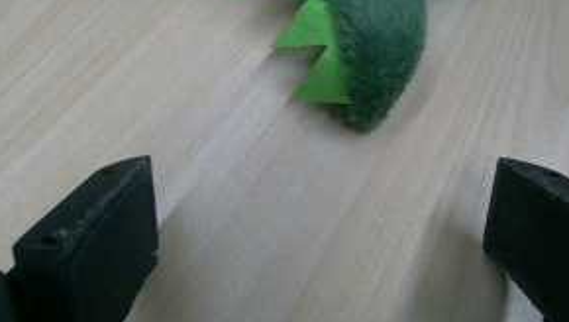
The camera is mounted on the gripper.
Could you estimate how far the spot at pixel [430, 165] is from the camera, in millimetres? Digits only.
113

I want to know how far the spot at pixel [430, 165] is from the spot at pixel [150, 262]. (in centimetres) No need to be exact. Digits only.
7

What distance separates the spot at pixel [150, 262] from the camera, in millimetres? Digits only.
92

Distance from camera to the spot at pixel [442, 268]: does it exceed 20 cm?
No.

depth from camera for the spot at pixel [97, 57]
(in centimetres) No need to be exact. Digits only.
13

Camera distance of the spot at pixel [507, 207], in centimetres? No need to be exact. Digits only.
8

